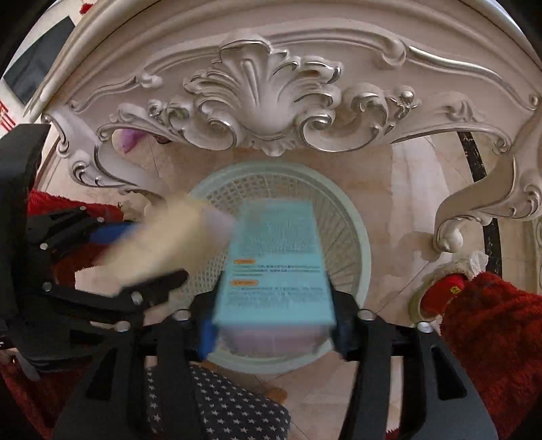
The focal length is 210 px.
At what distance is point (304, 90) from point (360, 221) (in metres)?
0.142

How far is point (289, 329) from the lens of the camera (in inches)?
2.74

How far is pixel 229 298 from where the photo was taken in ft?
0.249

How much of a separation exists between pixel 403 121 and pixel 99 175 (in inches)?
18.31

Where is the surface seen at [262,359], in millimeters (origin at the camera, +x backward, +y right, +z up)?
(-181, -13, -143)

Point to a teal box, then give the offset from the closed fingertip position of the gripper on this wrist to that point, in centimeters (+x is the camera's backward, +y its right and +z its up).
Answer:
(278, 267), offset (4.4, 0.0, 1.8)

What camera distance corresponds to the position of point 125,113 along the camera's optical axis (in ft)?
0.576

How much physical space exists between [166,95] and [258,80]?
0.312 ft

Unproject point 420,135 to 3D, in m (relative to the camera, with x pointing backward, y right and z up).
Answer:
(-0.148, 0.138, 0.083)

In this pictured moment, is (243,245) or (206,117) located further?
(206,117)

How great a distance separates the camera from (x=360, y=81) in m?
0.116

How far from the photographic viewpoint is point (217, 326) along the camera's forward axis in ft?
0.236

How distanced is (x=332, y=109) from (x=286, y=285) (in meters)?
0.140

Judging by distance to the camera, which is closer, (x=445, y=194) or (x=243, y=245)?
(x=243, y=245)

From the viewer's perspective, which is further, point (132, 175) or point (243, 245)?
point (132, 175)

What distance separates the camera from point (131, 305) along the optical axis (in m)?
0.086

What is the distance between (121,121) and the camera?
0.191m

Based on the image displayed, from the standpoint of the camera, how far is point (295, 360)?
6.65 inches
